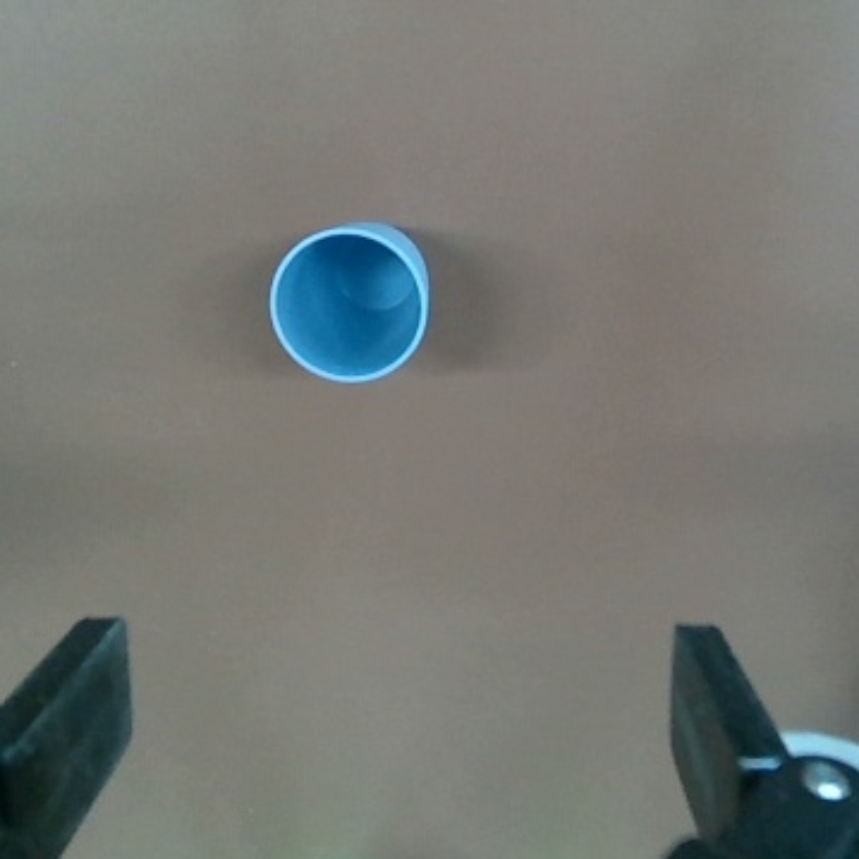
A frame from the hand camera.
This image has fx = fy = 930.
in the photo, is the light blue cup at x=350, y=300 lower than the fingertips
no
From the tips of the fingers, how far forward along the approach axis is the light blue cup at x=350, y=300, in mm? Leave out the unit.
410
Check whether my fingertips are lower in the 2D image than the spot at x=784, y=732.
no
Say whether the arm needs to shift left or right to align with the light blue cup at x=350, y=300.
left
